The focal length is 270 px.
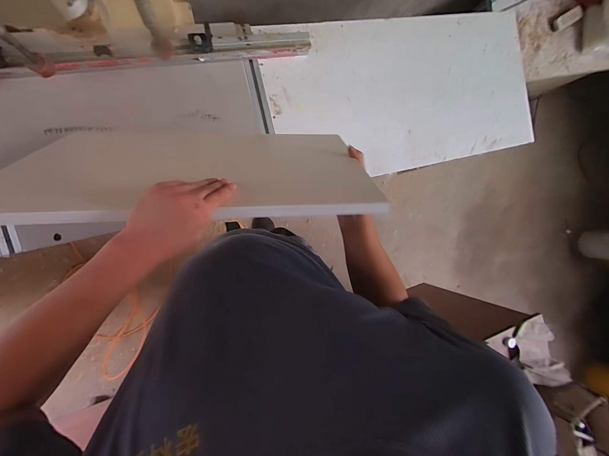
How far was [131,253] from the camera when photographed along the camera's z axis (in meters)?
0.336

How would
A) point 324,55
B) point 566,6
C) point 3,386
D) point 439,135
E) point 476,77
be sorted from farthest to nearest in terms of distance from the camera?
1. point 566,6
2. point 476,77
3. point 439,135
4. point 324,55
5. point 3,386

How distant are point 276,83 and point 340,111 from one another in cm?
23.1

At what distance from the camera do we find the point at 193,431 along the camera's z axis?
205 mm

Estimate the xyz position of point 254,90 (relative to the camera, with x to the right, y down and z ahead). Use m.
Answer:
(-0.144, -0.396, 0.770)

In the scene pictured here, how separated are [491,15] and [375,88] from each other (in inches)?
26.03

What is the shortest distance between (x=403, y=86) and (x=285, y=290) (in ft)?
3.062

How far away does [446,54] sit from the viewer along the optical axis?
1034 mm

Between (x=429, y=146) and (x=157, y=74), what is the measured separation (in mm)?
912

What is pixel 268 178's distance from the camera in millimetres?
743

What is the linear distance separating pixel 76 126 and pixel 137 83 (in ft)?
0.609

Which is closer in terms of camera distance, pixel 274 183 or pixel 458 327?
pixel 274 183

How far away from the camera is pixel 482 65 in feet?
3.647

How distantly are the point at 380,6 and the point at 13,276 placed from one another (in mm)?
2368

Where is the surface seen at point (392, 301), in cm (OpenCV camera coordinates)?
(17.0, 14.2, 51.7)

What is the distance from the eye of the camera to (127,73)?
0.671m

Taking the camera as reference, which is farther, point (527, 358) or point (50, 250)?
point (50, 250)

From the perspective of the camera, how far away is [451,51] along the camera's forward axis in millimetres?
1049

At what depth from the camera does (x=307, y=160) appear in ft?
2.183

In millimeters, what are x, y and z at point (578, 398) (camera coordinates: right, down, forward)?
(1087, 677, 1062)

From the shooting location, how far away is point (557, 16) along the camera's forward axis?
1832 mm

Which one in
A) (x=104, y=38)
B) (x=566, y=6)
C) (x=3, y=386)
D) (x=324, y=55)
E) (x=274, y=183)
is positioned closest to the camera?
(x=3, y=386)

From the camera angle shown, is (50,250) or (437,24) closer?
(437,24)
